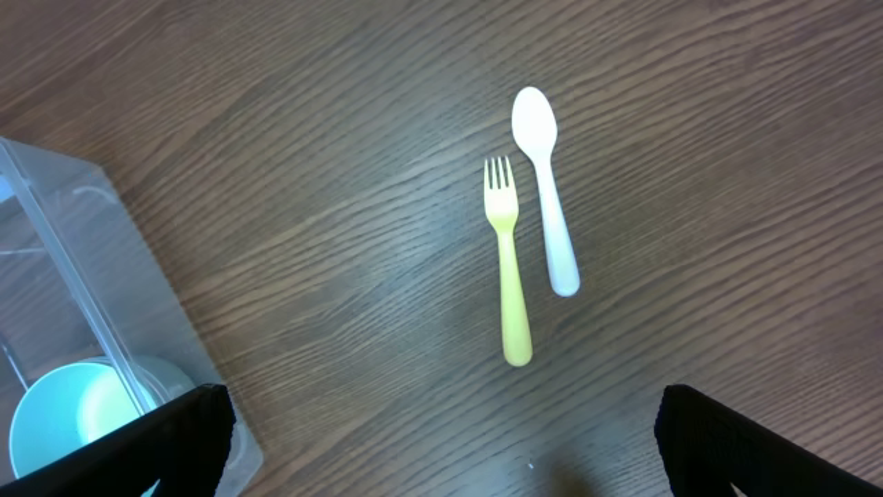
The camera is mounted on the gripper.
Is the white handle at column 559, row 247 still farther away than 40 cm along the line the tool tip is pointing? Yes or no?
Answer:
no
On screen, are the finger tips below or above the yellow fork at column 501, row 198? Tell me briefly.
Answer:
In the photo, the finger tips are below the yellow fork at column 501, row 198.
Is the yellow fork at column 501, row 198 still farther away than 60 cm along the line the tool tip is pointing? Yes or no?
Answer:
no
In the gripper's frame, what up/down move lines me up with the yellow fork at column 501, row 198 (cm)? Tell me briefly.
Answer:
Move the gripper 3.9 cm down.
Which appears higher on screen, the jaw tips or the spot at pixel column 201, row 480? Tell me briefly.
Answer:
The jaw tips are higher in the picture.
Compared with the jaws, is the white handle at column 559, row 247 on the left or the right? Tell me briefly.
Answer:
Hmm, right.
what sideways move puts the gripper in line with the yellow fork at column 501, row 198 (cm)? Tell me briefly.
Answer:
From here, 4.8 cm to the right.
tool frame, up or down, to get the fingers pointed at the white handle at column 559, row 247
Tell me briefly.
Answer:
Move down.
